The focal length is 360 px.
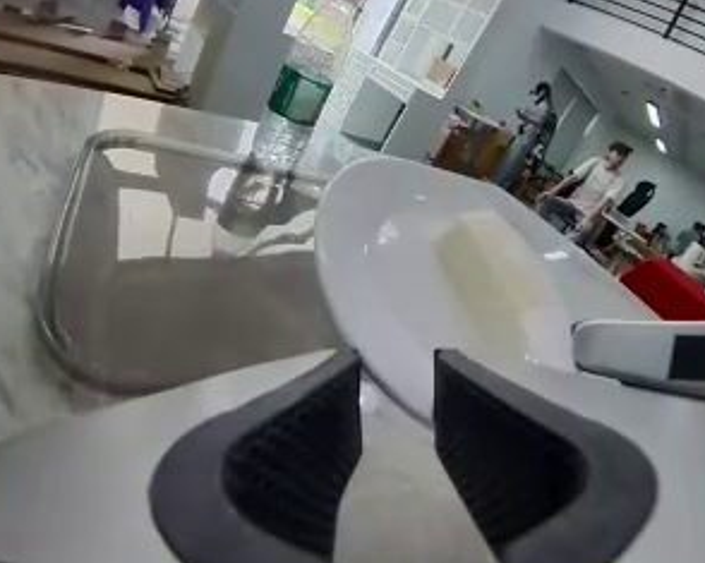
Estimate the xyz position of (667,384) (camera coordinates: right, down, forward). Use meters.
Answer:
(0.131, 0.054, 0.128)

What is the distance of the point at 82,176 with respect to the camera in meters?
0.25

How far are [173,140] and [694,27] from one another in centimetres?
535.3

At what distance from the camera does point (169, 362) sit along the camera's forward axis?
0.20 metres

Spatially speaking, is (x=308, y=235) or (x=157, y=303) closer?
(x=157, y=303)

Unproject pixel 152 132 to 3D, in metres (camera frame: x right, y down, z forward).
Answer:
(-0.214, -0.142, 0.335)

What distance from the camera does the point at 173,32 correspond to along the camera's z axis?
2.08m

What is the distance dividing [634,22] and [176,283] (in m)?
5.44

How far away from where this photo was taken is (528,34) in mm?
3630

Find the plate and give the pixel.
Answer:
(394,250)

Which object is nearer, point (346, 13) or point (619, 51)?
point (346, 13)

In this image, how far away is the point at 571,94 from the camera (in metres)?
5.06

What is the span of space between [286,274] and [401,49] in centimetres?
339.0

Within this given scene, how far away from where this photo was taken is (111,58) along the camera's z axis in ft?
5.04

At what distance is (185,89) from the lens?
1749 mm

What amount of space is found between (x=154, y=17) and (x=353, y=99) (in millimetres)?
1682

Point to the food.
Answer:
[485, 269]

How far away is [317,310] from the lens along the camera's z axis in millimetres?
282

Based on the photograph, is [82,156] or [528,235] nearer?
[82,156]
